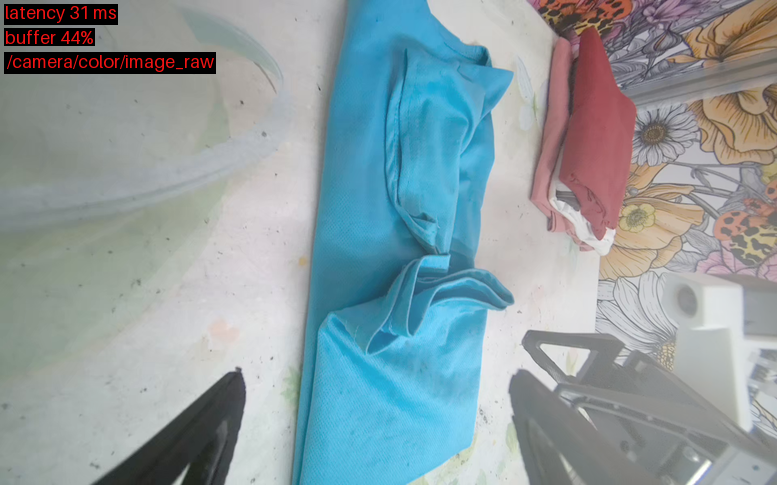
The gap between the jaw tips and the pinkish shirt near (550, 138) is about 15.9 in.
